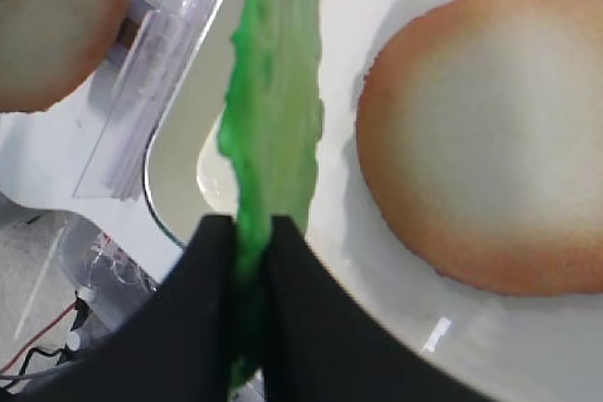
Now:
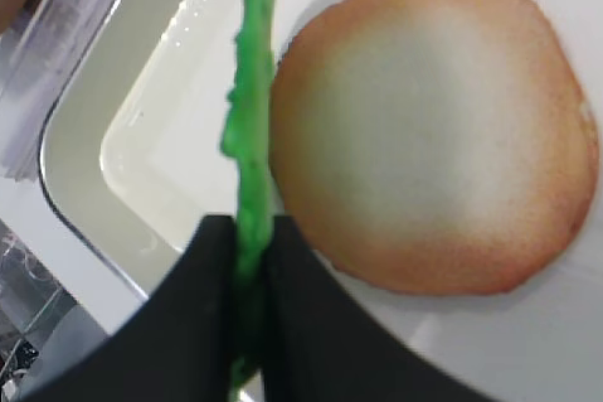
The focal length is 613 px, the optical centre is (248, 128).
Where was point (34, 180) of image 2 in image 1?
[138, 199]
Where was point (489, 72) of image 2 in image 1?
[582, 73]
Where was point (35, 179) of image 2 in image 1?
[139, 197]
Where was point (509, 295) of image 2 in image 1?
out of view
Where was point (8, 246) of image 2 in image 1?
[97, 253]
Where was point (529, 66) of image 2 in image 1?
out of view
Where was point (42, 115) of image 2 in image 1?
[140, 139]
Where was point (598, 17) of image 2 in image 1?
out of view
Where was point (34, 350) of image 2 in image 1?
hidden
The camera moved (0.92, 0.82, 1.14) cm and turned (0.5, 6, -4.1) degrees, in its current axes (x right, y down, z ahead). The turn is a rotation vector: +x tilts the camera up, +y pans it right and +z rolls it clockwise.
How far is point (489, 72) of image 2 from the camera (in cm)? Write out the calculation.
In image 1: (582, 73)
Lens distortion: small
Corrected for the turn = (582, 73) rotated by (-0.5, -6, 4.1) degrees = (506, 102)
Parallax in y = 102 - 72 = 30 px
Pixels from centre = 102 - 128 = -26 px
Depth = (focal length * move down - pixels from centre * move ahead) / parallax = (613 * 0.82 - (-26) * 1.14) / 30 = (502.66 - (-29.64)) / 30 = 532.3 / 30 = 17.7 cm
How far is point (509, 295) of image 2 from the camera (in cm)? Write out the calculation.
In image 1: out of view, so can't triangulate
Depth ≈ 18.5 cm
